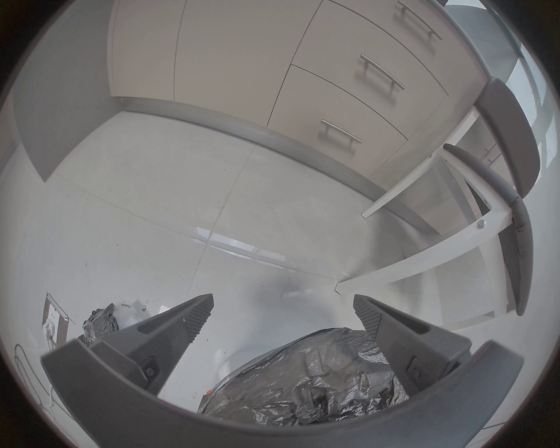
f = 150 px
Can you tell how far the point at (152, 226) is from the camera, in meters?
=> 0.298 m
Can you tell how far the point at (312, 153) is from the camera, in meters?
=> 0.579 m
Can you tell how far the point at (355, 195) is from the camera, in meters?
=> 0.664 m
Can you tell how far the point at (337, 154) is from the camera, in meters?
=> 0.508 m
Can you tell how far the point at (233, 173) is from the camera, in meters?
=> 0.464 m
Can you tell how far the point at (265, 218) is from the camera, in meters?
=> 0.423 m
